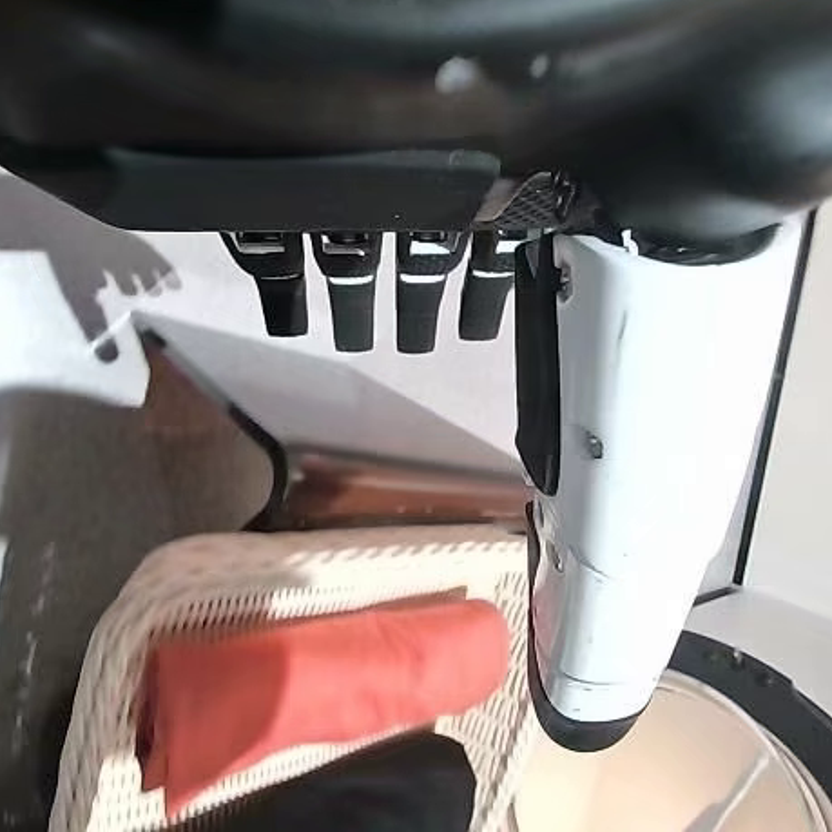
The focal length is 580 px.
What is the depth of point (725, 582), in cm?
155.6
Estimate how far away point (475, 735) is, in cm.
41.1
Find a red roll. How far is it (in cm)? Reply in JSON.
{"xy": [325, 689], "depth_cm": 28.8}
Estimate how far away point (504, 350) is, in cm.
90.4
